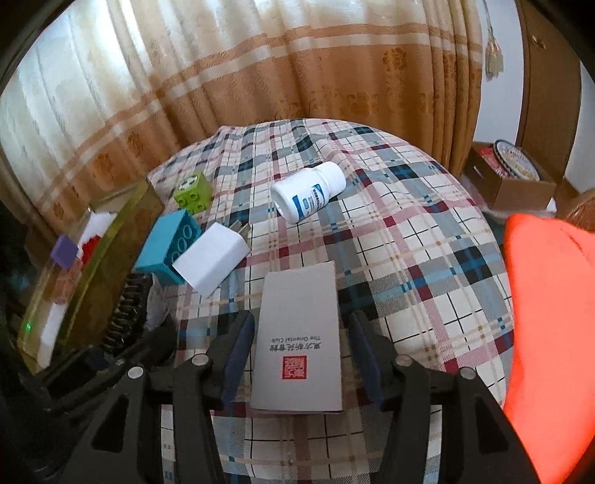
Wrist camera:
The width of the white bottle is 3.4cm.
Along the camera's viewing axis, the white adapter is 15.3cm out.
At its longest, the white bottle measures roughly 6.2cm.
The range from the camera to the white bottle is 16.4cm.
